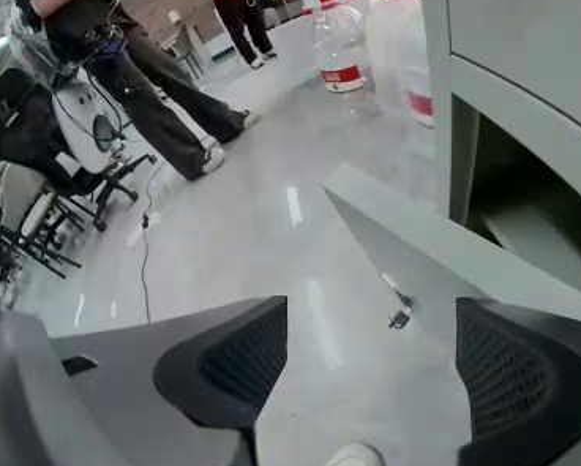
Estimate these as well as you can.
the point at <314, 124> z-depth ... 1.053 m
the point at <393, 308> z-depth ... 0.518 m
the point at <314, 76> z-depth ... 1.352 m
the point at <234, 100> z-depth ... 1.756 m
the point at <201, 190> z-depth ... 1.209 m
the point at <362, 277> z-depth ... 0.597 m
